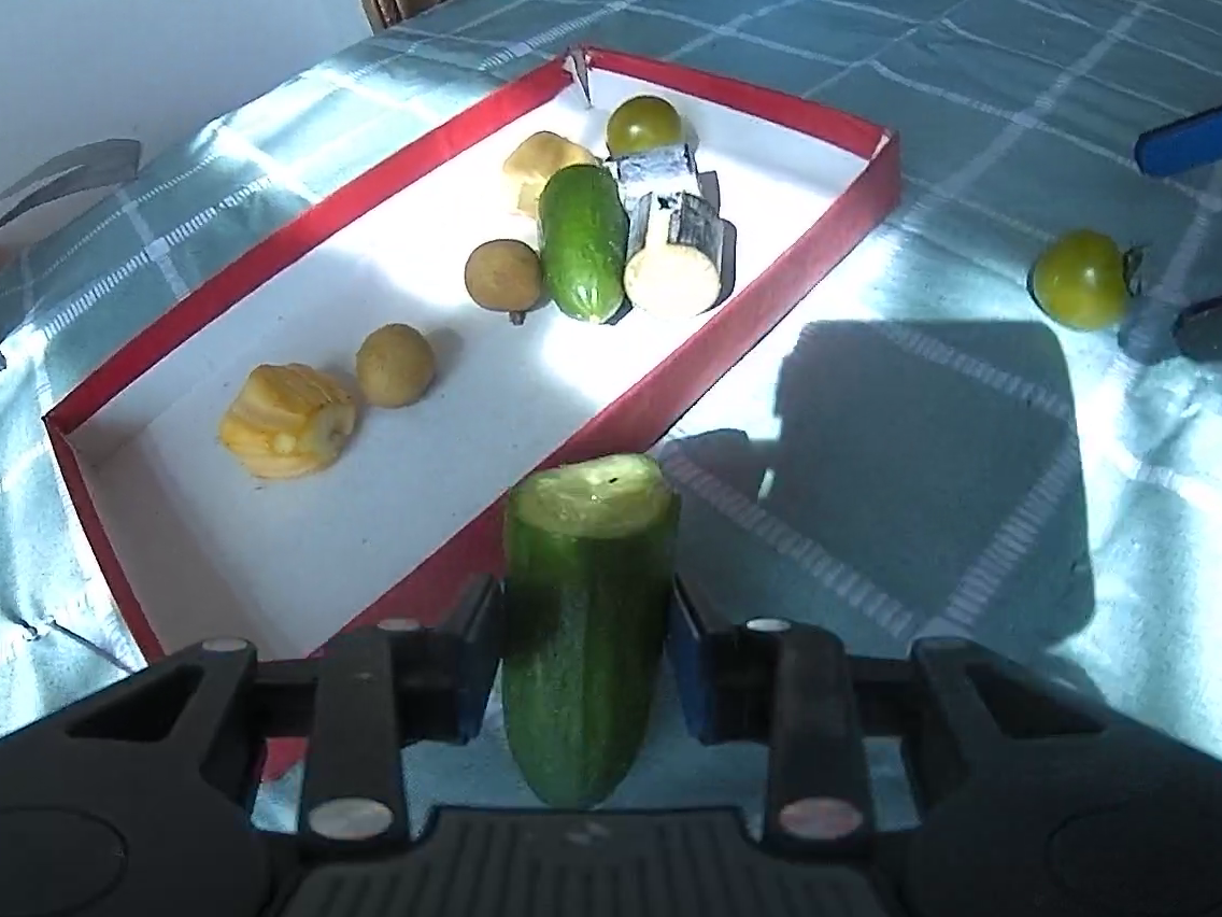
To move the green tomato near (644, 122) onto the spot where the whole cucumber near (585, 228) is, which way and how far in camera left/right, up/down and forward/back? 0.025m to the left, 0.058m down and 0.050m back.
Is the whole cucumber wider than a width of 0.04m? No.
